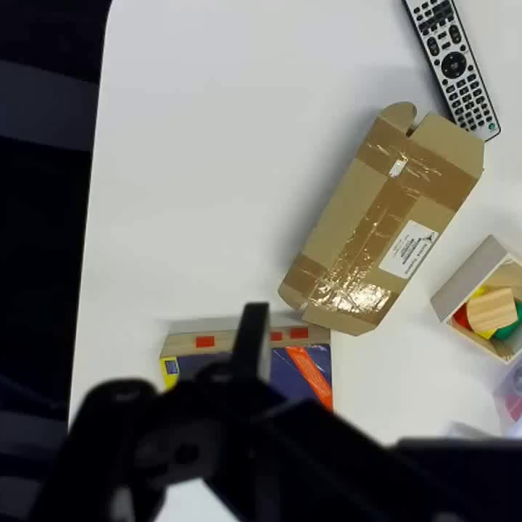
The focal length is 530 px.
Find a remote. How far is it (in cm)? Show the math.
Position in the image: (464, 106)
Edge pixels: (435, 74), (474, 58)
Apparent size = √((474 - 435)² + (74 - 58)²) = 42 px
True size ≈ 4.8 cm
Distance = focal length · true size / apparent size = 530 · 4.8 / 42 = 60.6 cm
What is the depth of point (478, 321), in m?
0.765
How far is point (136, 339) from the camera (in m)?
0.780
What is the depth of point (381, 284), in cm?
70.9
